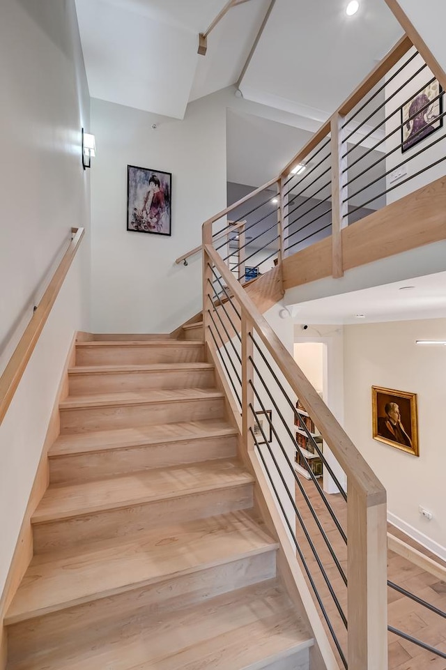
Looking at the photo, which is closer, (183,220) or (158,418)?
(158,418)

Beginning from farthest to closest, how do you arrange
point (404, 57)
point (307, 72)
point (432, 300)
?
point (307, 72), point (404, 57), point (432, 300)

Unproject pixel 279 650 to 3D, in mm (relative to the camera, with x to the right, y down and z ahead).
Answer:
(200, 1125, 1142)

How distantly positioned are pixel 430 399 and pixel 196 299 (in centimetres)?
309

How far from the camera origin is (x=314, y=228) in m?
8.82

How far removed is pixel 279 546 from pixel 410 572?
321 cm

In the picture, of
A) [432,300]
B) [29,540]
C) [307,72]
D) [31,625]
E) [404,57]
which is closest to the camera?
[31,625]

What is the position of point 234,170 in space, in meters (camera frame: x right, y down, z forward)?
(0.20, -2.87, 5.58)

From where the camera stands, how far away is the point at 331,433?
3.73ft

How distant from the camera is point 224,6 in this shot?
300cm

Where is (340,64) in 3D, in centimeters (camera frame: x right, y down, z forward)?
(151, -348, 411)

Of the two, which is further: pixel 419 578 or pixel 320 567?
pixel 419 578

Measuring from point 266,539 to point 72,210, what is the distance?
2520 millimetres

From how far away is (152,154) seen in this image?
4.01 metres

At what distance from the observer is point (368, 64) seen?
4133mm

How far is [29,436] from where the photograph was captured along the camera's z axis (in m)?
1.37

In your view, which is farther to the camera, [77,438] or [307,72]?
[307,72]

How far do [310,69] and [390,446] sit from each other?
5.08 meters

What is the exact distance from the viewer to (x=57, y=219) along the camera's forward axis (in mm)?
1941

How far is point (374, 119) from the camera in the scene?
16.3ft

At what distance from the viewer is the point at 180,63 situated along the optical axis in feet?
11.0

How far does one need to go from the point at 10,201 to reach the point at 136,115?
348 cm

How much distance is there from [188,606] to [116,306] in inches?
123
